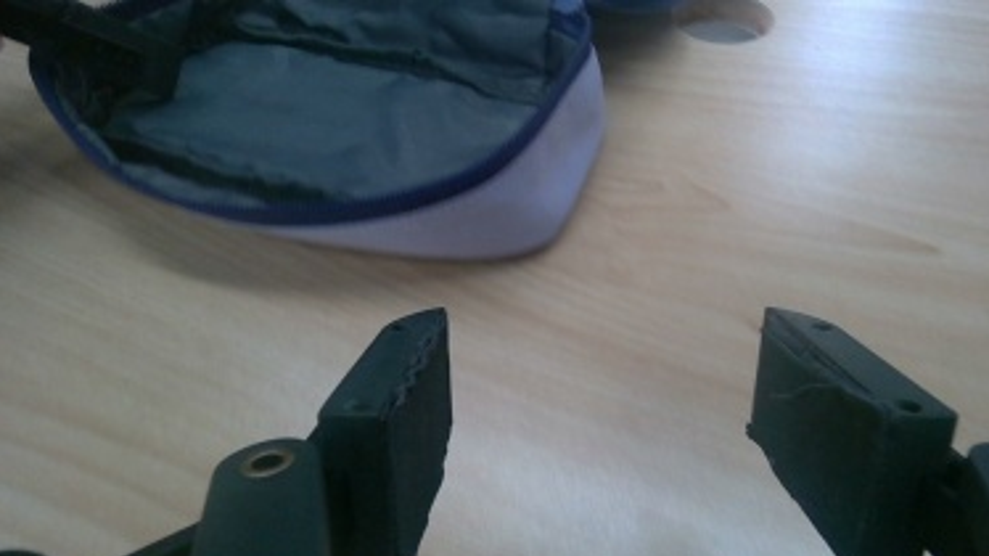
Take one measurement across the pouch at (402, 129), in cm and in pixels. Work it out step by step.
Actual span ≈ 19.8 cm
Opposite edges: (64, 129), (601, 129)
Apparent span = 601 − 64 = 537 px
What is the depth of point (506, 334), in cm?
18.6
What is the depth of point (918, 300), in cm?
18.5
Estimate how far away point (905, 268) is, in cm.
19.3
